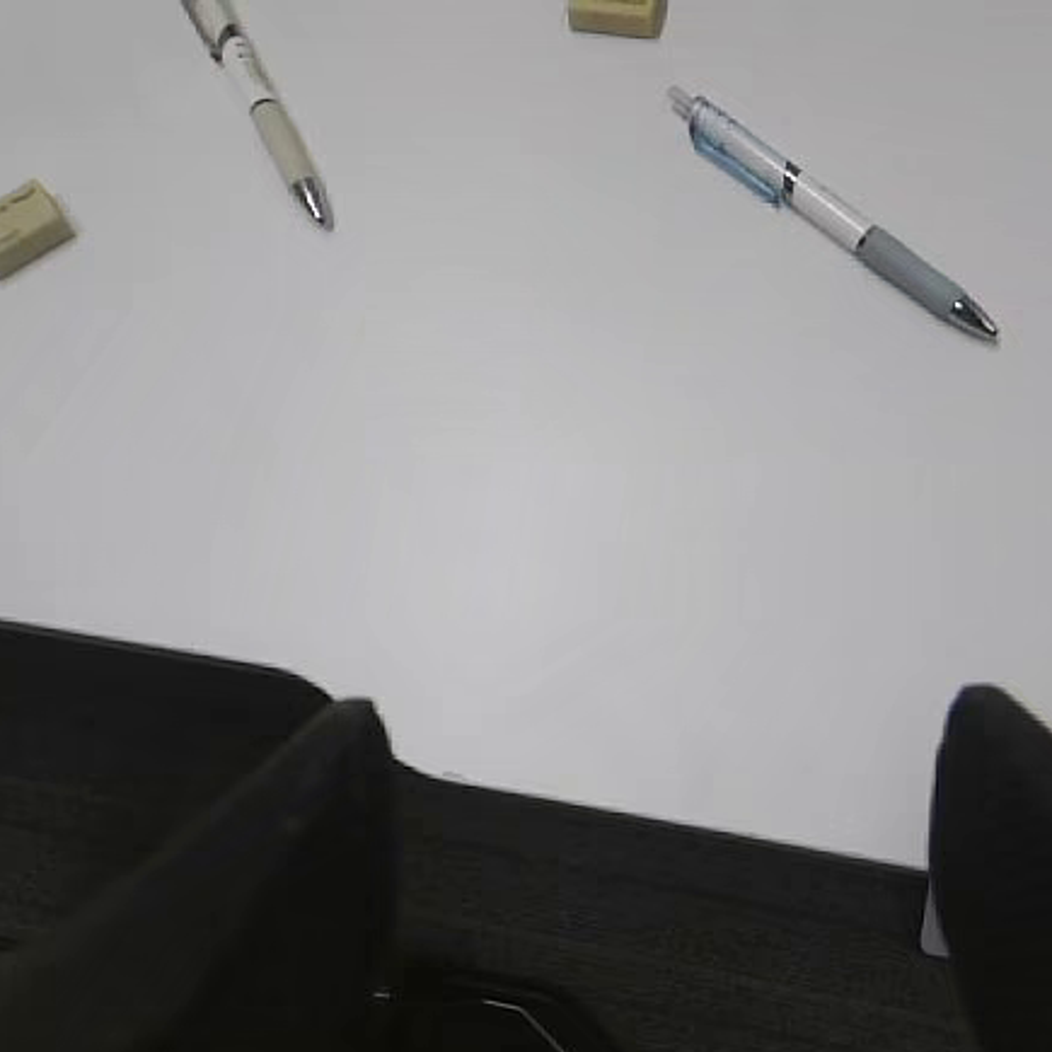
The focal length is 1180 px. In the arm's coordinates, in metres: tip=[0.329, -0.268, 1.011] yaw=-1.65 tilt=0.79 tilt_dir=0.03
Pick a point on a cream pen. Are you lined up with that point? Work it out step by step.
Cream pen: at (267, 110)
Where the gripper would land if lowered vertically: (766, 957)
Error right in the picture: about -0.160 m
Error up in the picture: about 0.277 m
Picture right, in the arm's axes = (cos(yaw), sin(yaw)) = (cos(-1.65), sin(-1.65)) = (-0.079, -0.997)
Picture up, in the arm's axes = (-sin(yaw), cos(yaw)) = (0.997, -0.079)
Move = error right * picture right + error up * picture up = -0.160 * (-0.079, -0.997) + 0.277 * (0.997, -0.079) = (0.289, 0.138) m
Target = tip + move = (0.329, -0.268) + (0.289, 0.138) = (0.618, -0.130) m
Distance to move = sqrt(0.289^2 + 0.138^2) = 0.320 m
Lined up (within 0.02 m)? 0.320 >= 0.02, so no
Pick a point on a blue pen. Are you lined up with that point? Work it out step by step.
Blue pen: at (833, 216)
Where the gripper would land if lowered vertically: (766, 957)
Error right in the picture: about 0.039 m
Error up in the picture: about 0.224 m
Picture right, in the arm's axes = (cos(yaw), sin(yaw)) = (cos(-1.65), sin(-1.65)) = (-0.079, -0.997)
Picture up, in the arm's axes = (-sin(yaw), cos(yaw)) = (0.997, -0.079)
Move = error right * picture right + error up * picture up = 0.039 * (-0.079, -0.997) + 0.224 * (0.997, -0.079) = (0.220, -0.057) m
Target = tip + move = (0.329, -0.268) + (0.220, -0.057) = (0.549, -0.325) m
Distance to move = sqrt(0.220^2 + (-0.057)^2) = 0.227 m
Lined up (within 0.02 m)? 0.227 >= 0.02, so no
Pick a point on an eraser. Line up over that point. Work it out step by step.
Eraser: at (13, 223)
Where the gripper would land if lowered vertically: (766, 957)
Error right in the picture: about -0.246 m
Error up in the picture: about 0.232 m
Picture right, in the arm's axes = (cos(yaw), sin(yaw)) = (cos(-1.65), sin(-1.65)) = (-0.079, -0.997)
Picture up, in the arm's axes = (-sin(yaw), cos(yaw)) = (0.997, -0.079)
Move = error right * picture right + error up * picture up = -0.246 * (-0.079, -0.997) + 0.232 * (0.997, -0.079) = (0.251, 0.227) m
Target = tip + move = (0.329, -0.268) + (0.251, 0.227) = (0.580, -0.041) m
Distance to move = sqrt(0.251^2 + 0.227^2) = 0.338 m
Lined up to begin with (within 0.02 m)? 0.338 >= 0.02, so no
